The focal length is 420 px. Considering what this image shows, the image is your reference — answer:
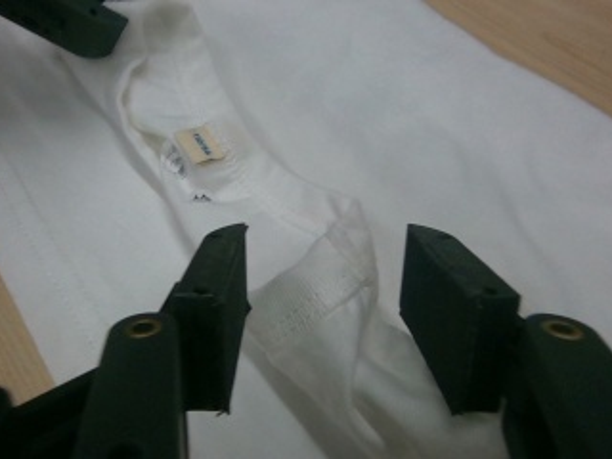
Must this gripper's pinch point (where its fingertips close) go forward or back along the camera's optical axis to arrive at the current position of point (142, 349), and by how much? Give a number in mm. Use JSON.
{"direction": "back", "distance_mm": 50}

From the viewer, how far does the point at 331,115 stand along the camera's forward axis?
0.180 m

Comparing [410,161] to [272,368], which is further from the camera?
[410,161]

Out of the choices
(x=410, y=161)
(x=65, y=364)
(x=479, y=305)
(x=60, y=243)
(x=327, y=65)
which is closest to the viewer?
(x=479, y=305)

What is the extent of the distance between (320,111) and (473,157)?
66mm

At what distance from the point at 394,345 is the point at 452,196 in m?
0.074

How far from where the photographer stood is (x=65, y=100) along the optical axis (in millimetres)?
170

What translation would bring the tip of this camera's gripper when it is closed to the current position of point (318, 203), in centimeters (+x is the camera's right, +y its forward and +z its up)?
(0.0, 2.4, 1.5)

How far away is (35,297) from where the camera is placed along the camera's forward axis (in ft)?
0.437

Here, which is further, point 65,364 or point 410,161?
point 410,161

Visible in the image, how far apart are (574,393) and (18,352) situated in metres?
0.144

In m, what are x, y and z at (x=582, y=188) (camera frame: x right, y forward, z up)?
(0.108, 0.166, 0.016)

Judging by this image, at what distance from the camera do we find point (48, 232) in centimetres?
14.6

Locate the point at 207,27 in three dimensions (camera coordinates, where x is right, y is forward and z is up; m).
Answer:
(-0.050, 0.207, 0.102)

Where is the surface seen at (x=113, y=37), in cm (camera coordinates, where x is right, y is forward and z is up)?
(-7.0, 14.8, 7.0)

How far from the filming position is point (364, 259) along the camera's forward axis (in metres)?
0.123

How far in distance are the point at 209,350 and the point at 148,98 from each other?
0.128 m

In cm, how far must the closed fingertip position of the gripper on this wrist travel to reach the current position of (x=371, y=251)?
2.4

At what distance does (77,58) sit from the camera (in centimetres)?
17.2

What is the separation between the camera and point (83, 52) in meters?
0.152

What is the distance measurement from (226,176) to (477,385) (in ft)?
0.324

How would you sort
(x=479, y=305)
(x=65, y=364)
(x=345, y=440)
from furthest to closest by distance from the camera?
1. (x=65, y=364)
2. (x=345, y=440)
3. (x=479, y=305)

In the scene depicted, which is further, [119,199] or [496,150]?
[496,150]

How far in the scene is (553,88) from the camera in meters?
0.195

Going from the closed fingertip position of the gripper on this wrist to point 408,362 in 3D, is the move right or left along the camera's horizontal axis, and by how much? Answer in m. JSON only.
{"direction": "right", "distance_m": 0.022}

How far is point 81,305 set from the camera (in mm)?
133

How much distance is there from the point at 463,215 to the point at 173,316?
121 millimetres
